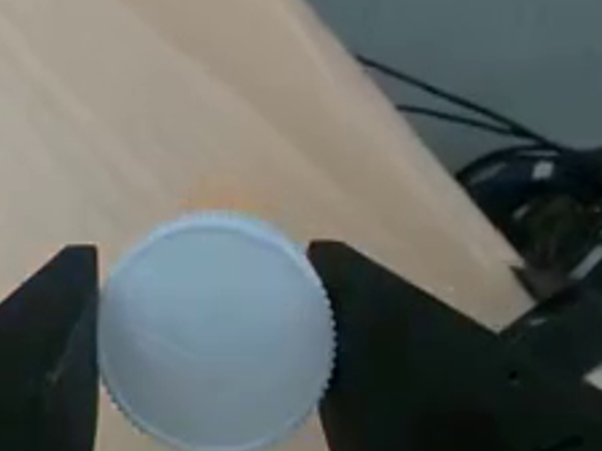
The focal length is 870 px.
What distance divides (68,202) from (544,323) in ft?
0.305

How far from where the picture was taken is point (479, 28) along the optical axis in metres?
1.182

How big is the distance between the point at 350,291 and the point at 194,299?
0.052 feet

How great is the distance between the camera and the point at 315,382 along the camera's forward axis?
0.314ft

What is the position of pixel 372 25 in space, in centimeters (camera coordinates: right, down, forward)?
(9.0, -26.2, 116.1)

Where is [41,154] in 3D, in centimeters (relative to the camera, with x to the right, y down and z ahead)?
(-5.4, -1.5, 17.6)

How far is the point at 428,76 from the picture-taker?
1.173 m

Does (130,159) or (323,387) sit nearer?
(323,387)

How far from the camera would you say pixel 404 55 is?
3.832 feet

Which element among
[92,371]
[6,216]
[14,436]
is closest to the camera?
[14,436]

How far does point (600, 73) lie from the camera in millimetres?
1206

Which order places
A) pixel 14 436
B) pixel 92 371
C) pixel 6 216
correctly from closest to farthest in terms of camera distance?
1. pixel 14 436
2. pixel 92 371
3. pixel 6 216

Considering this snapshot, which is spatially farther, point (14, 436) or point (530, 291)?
point (530, 291)

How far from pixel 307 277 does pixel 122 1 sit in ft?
0.342

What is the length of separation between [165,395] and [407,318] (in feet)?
0.087

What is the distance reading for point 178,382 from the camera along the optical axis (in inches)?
3.66

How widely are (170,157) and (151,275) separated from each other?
0.090 metres

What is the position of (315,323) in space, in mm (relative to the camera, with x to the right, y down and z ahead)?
(1, 10, 97)

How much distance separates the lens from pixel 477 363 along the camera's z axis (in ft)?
0.256

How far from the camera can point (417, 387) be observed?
0.078 m

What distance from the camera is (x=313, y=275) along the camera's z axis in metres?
0.095

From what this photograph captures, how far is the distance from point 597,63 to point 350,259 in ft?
3.877
